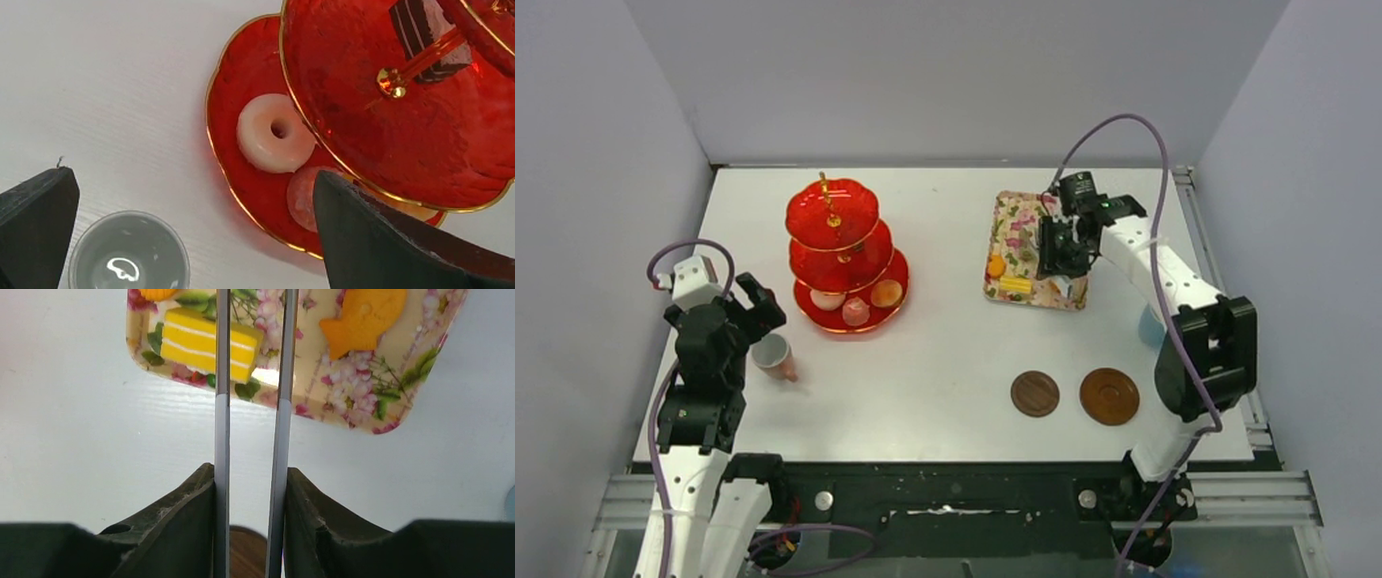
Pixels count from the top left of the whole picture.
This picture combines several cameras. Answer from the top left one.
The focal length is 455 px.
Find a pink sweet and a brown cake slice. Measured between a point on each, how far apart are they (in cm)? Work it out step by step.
Pink sweet: at (302, 193), depth ≈ 37.8 cm
Brown cake slice: at (424, 31), depth ≈ 29.7 cm
Difference across the image ≈ 13.4 cm
Depth difference = 37.8 - 29.7 = 8.1 cm
Total distance = √(difference across the image² + depth difference²) = √(13.4² + 8.1²) = 15.7 cm
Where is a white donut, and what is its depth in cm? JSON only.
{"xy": [276, 132], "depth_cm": 39.0}
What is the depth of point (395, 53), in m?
0.32
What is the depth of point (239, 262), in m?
0.36
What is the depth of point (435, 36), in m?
0.29
